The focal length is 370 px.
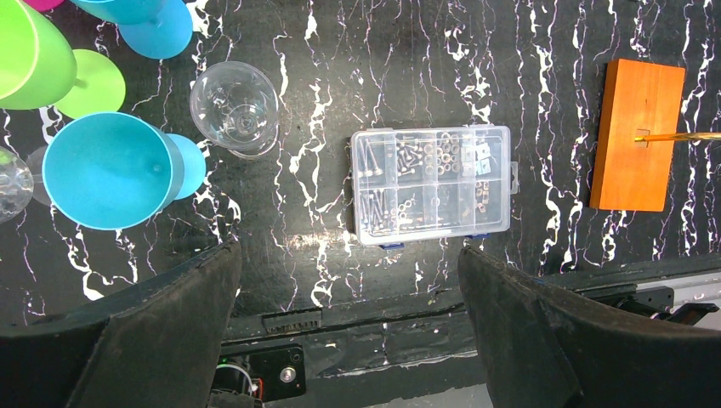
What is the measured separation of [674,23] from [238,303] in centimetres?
74.0

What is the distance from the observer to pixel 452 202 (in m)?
0.458

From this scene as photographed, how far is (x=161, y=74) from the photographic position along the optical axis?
0.402 meters

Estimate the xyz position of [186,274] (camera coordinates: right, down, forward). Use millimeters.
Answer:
(-48, 19, 105)

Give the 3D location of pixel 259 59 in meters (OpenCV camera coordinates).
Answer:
(-0.109, -0.171, 0.422)

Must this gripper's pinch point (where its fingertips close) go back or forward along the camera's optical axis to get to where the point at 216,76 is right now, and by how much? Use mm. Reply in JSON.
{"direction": "forward", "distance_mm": 79}

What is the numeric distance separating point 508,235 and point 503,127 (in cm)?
16.1

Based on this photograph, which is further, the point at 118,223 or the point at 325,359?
the point at 325,359

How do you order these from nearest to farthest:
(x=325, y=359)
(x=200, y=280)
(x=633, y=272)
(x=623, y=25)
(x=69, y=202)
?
1. (x=200, y=280)
2. (x=69, y=202)
3. (x=325, y=359)
4. (x=623, y=25)
5. (x=633, y=272)

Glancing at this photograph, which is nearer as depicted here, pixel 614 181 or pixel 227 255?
pixel 227 255

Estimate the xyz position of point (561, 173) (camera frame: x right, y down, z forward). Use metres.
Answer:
(0.303, -0.049, 0.533)

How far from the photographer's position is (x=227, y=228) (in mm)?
439

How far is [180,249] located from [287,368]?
20.4 cm

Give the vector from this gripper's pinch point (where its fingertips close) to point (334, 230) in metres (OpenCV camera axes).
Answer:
(-0.022, 0.012, 0.319)

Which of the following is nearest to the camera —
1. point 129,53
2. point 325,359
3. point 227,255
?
point 227,255

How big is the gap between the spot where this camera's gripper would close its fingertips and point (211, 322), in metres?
0.057

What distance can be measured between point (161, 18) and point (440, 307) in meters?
0.495

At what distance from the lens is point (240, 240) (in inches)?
17.50

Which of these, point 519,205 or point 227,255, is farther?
point 519,205

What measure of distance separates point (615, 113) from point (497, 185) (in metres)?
0.221

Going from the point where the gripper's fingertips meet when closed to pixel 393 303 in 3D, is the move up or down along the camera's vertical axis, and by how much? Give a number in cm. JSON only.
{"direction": "down", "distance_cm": 11.3}

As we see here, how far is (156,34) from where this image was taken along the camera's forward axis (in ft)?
1.282

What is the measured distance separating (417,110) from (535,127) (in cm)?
17.8

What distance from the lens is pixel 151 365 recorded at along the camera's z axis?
0.278 ft

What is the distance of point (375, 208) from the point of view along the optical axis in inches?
17.14

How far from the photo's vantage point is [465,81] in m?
0.482

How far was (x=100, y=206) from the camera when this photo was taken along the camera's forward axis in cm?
28.4
